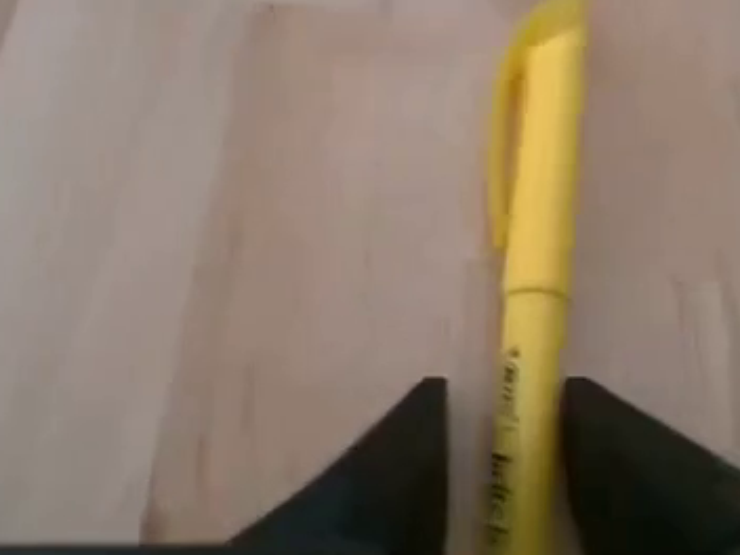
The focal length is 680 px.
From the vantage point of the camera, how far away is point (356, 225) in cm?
10.8

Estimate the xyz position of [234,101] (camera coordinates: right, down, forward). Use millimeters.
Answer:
(-22, -29, 117)

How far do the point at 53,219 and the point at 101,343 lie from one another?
0.023 metres

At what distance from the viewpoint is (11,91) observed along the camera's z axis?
0.121 m

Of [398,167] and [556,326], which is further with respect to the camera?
[398,167]

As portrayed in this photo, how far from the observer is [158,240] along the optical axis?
0.110m

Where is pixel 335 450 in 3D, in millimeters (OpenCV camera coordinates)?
(-5, 25, 97)

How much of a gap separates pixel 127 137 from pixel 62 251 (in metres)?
0.021

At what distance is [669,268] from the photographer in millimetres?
97

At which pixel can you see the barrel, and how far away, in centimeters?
(530, 362), 8.7 centimeters

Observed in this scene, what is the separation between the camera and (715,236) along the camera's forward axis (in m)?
0.098

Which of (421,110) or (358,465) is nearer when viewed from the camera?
(358,465)

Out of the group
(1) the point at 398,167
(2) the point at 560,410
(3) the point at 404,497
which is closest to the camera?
(3) the point at 404,497

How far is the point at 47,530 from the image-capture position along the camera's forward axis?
0.316 feet

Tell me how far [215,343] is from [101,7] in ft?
0.216

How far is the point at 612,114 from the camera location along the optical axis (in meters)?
0.110

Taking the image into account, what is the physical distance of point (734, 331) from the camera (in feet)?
0.309
